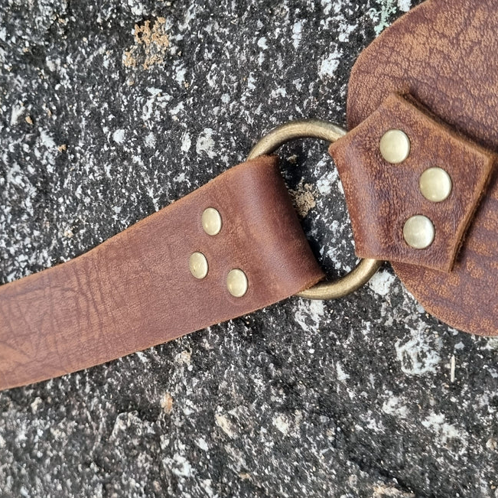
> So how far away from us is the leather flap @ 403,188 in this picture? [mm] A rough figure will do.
approx. 232mm
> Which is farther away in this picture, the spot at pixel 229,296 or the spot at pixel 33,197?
the spot at pixel 33,197
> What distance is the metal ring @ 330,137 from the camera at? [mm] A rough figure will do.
approx. 243mm
